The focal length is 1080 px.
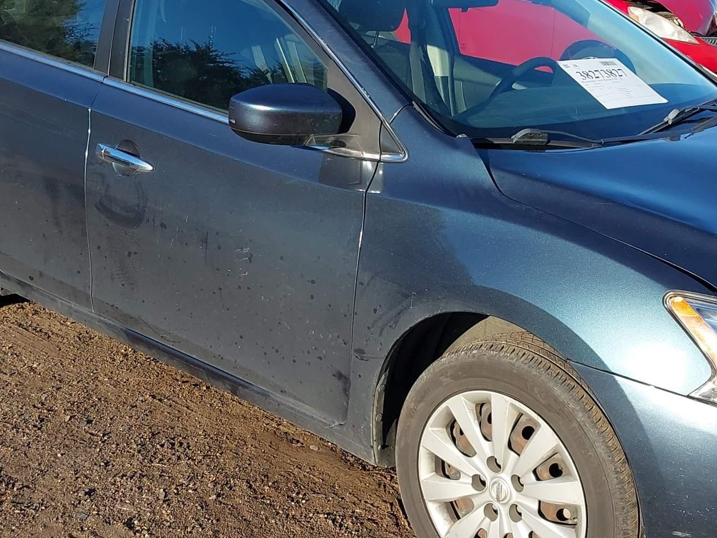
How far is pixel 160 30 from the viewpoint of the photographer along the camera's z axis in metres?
3.62

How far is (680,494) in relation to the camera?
2.40m

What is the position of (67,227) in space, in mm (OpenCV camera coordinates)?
(-1010, -150, 3831)

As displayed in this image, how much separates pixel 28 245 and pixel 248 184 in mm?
1224

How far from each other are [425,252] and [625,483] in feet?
2.50

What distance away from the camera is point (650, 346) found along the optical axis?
2399mm

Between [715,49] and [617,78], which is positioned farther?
[715,49]

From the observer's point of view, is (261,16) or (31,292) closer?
(261,16)

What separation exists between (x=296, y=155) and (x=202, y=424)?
1.26 meters

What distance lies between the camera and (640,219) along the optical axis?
258cm

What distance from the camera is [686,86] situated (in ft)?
12.3

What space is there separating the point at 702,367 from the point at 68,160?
2.33m

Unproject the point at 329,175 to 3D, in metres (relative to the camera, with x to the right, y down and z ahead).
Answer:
(-0.08, -0.26, 3.03)

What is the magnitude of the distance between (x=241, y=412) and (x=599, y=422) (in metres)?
1.84

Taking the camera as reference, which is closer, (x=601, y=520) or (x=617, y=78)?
(x=601, y=520)

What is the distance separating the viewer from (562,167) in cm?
284

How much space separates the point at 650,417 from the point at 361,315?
0.88 meters

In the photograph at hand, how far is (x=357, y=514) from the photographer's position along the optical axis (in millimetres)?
3359

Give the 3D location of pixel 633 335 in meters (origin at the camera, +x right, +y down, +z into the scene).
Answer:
(0.63, 0.15, 2.42)

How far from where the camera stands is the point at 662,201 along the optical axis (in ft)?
8.80

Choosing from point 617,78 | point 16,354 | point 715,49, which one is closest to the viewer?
point 617,78

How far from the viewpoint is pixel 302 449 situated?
3777 mm

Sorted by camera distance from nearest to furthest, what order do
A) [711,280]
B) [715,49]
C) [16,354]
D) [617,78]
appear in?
[711,280] < [617,78] < [16,354] < [715,49]
